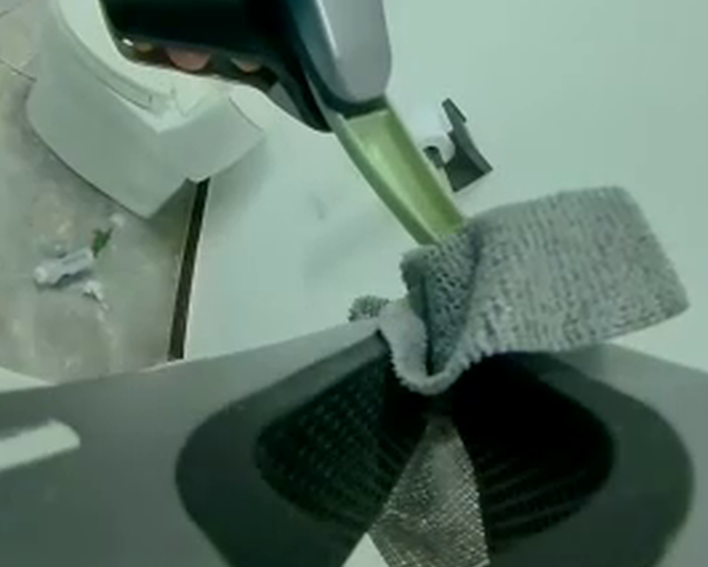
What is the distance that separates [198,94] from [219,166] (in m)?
0.234

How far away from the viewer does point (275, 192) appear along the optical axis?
1263 millimetres

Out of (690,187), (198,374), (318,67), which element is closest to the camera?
(198,374)

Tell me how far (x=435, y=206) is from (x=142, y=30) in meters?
0.126

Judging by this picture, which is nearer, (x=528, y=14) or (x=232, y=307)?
(x=528, y=14)

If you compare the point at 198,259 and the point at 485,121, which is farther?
the point at 198,259

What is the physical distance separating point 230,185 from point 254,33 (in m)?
1.453

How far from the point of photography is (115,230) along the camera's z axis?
1.318 metres

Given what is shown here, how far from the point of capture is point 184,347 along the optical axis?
4.218ft

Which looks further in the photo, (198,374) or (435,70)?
(435,70)

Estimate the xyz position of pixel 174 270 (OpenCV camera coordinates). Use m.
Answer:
(-0.628, -0.020, 1.466)

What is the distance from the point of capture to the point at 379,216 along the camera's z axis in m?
0.922

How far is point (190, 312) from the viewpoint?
4.370 ft

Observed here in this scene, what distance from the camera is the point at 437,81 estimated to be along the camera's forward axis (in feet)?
3.153

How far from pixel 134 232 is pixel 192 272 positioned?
0.240 m

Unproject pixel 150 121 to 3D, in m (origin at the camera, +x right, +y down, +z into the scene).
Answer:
(-0.602, -0.414, 1.080)

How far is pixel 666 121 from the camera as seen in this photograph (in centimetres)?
51.9

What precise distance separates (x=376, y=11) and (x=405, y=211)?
69 mm

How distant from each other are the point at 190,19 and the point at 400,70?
1118mm

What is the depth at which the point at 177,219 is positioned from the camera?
1.554 m

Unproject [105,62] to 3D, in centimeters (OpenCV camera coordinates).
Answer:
(-69.1, -50.8, 91.8)

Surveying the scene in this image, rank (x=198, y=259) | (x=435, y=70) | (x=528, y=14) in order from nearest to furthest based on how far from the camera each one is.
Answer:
(x=528, y=14), (x=435, y=70), (x=198, y=259)

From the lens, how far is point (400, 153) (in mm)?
130
